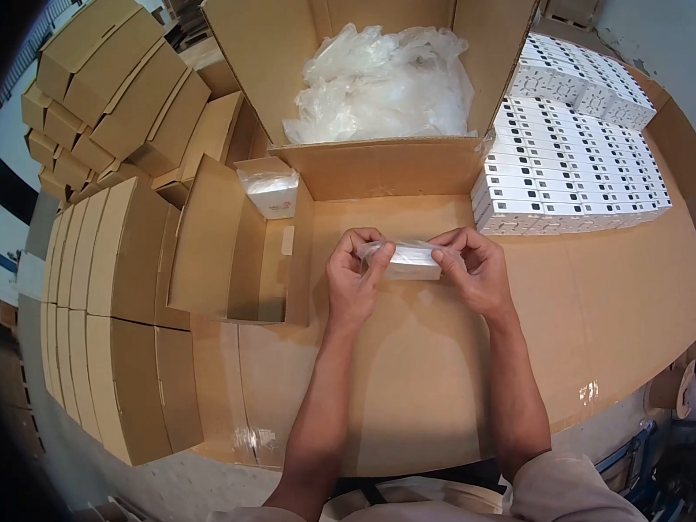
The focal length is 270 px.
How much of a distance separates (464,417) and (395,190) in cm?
37.7

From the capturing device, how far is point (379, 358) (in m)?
0.377

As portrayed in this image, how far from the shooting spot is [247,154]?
50.5 centimetres

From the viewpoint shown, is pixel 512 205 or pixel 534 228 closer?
pixel 512 205

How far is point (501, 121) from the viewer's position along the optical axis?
369 millimetres

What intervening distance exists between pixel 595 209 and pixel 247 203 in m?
0.566

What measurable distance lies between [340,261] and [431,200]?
0.700 ft

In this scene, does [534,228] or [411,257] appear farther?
[534,228]

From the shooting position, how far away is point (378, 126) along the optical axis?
1.293ft

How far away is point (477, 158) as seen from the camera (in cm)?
32.6

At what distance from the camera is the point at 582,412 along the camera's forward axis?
28.2 centimetres

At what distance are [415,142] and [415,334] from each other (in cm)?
26.6

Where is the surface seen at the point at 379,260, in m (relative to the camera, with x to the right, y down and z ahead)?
(0.037, -0.001, 0.313)

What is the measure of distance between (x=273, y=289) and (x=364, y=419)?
24.7 cm

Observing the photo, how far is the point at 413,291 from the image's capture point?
39.6 centimetres

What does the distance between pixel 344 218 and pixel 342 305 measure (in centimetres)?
17.2

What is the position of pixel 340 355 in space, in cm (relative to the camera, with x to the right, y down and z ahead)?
(-1.2, 11.8, 32.4)

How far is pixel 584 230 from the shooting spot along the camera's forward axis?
361 mm

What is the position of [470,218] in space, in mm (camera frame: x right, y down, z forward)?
(202, -70, 415)

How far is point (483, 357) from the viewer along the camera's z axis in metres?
0.349

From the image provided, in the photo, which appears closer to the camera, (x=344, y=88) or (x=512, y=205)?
(x=512, y=205)
